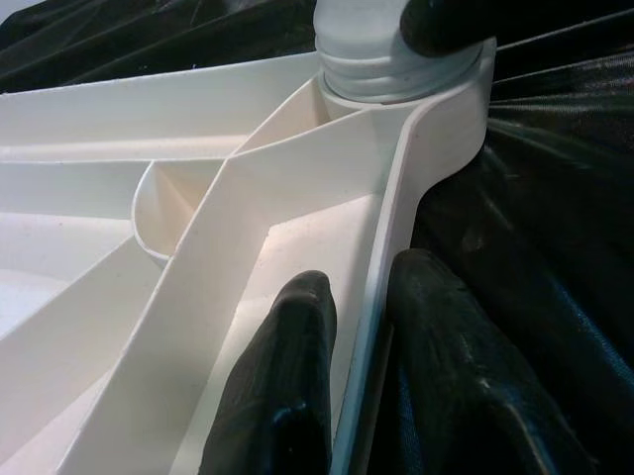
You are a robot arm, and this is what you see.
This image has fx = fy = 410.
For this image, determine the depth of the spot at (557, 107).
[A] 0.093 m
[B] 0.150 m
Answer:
B
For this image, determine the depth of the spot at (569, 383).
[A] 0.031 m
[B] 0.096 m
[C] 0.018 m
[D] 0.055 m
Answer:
B
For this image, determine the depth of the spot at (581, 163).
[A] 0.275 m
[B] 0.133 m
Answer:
B
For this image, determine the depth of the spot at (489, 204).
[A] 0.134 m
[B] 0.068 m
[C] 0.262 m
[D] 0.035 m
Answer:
A
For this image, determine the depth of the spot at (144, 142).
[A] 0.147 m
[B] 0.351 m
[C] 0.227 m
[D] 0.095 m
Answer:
C
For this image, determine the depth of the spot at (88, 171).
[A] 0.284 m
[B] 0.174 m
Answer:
B
